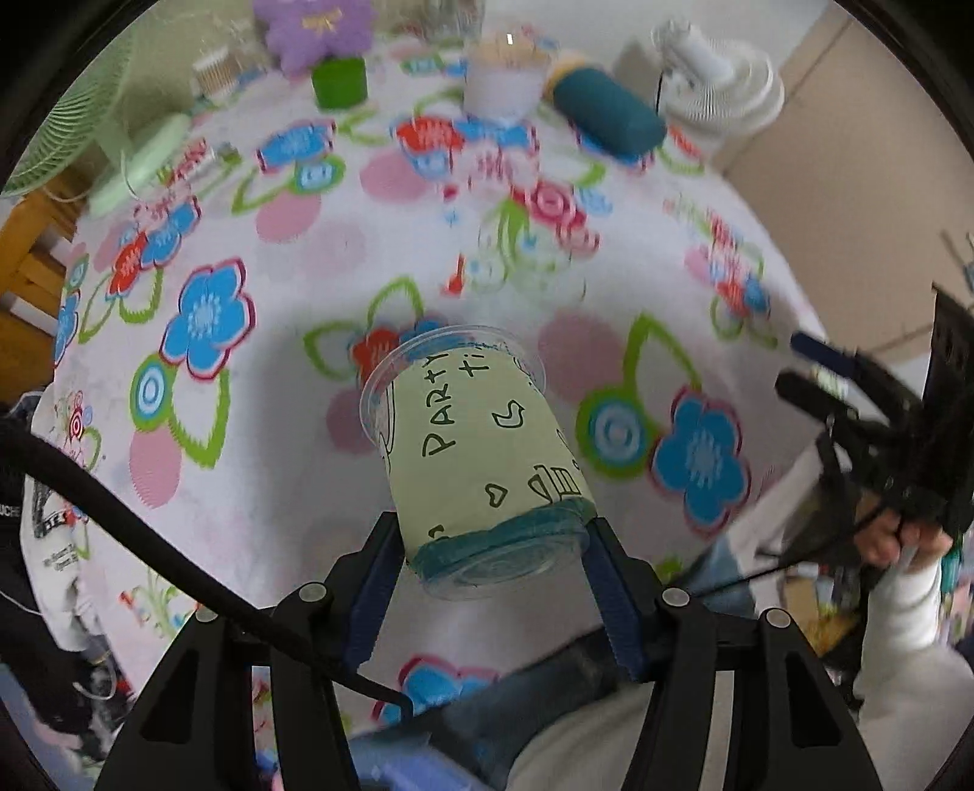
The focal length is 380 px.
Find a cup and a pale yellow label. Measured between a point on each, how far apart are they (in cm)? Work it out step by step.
Cup: pixel (492, 495), depth ≈ 9.5 cm
Pale yellow label: pixel (475, 451), depth ≈ 10.1 cm
Difference in the image plane ≈ 1.2 cm
Depth difference = 10.1 − 9.5 = 0.6 cm
Straight-line distance = √(difference in the image plane² + depth difference²) = √(1.2² + 0.6²) = 1.3 cm
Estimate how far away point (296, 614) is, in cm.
6.6
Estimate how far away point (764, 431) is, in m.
0.224
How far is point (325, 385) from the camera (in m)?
0.197
